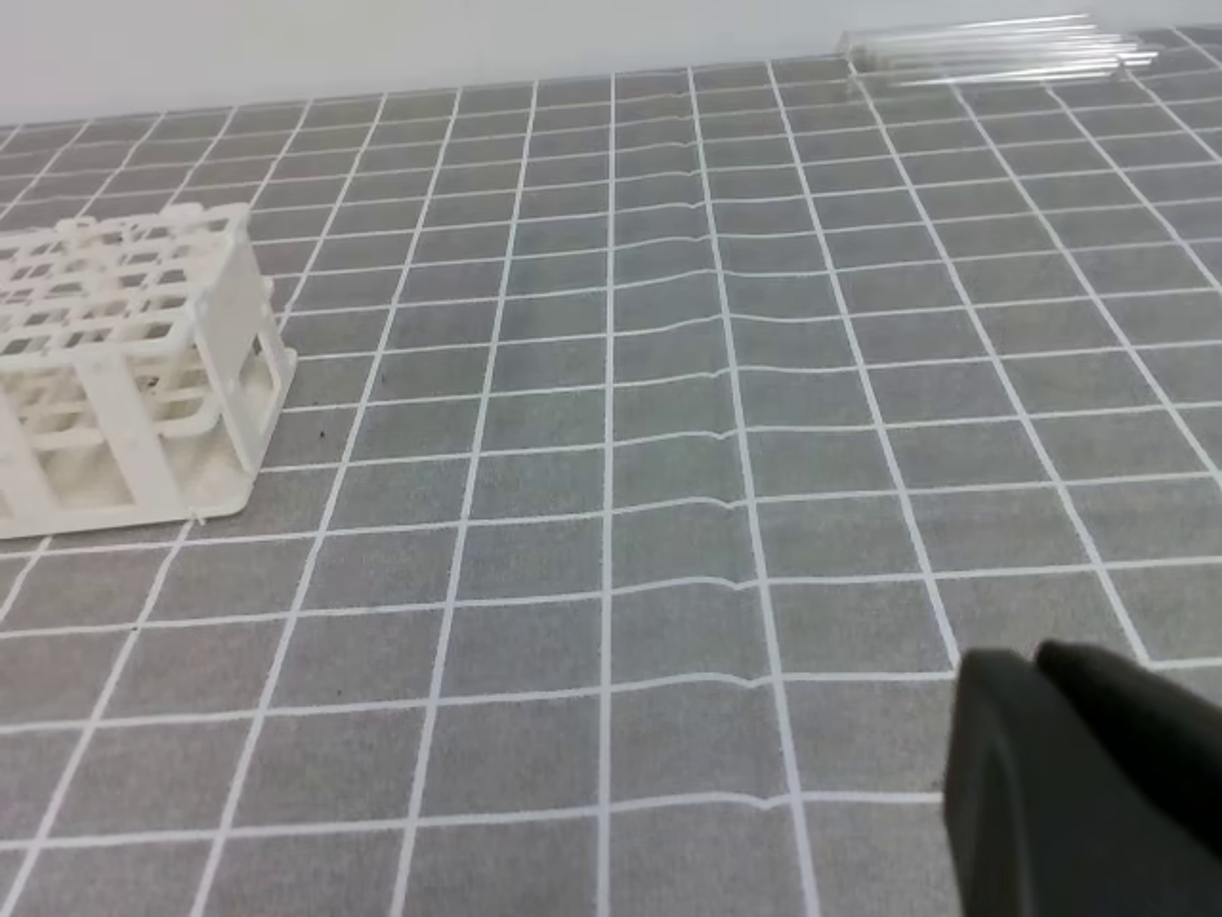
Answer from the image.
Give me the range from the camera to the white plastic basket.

37.0 centimeters

